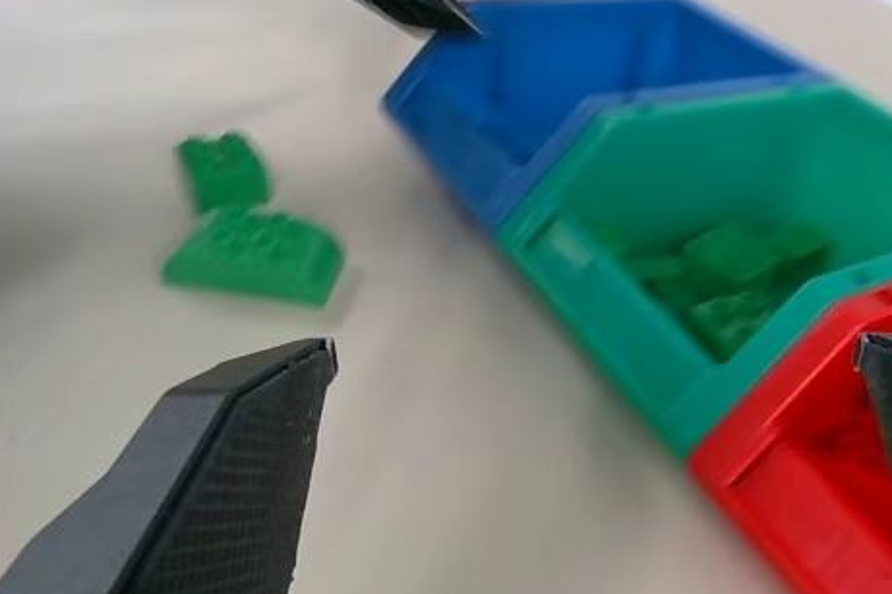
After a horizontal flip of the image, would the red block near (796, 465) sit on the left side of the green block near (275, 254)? yes
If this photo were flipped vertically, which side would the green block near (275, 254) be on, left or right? left
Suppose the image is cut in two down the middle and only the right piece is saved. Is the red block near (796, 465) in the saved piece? yes
